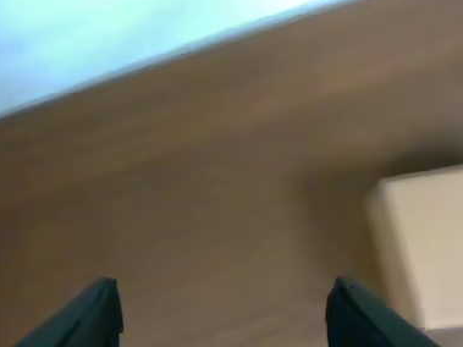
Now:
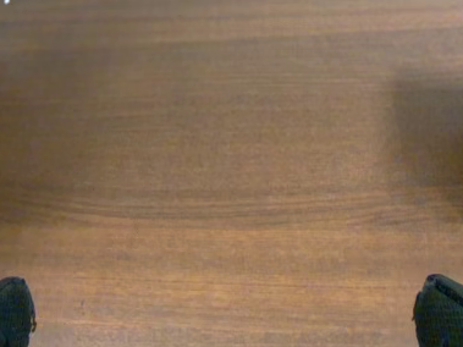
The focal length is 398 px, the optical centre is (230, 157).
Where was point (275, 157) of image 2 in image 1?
[211, 290]
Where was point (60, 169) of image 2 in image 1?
out of view
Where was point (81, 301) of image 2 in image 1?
out of view
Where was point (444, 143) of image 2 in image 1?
[351, 234]
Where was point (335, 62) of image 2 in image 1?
[239, 168]
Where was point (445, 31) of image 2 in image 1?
[330, 103]
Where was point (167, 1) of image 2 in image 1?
[61, 131]
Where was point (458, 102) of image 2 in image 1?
[355, 184]
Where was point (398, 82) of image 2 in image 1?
[300, 175]
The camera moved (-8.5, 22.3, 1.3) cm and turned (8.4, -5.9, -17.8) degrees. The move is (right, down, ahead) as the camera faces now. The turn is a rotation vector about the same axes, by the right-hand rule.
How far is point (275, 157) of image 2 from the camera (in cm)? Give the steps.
Same point in image 1: (211, 290)
Lens distortion: small
Without the rotation = (211, 290) rotated by (-8.4, 5.9, 17.8) degrees = (200, 350)
Shift in y = 350 - 157 = 193 px
Pixels from centre = 350 - 157 = 193 px
Depth = (focal length * move down - pixels from centre * move ahead) / shift = (398 * 22.3 - 193 * 1.3) / 193 = (8875.4 - 250.9) / 193 = 8624.5 / 193 = 44.7 cm
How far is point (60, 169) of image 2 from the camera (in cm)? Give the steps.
Same point in image 1: out of view, so can't triangulate
Estimated depth: about 46.8 cm
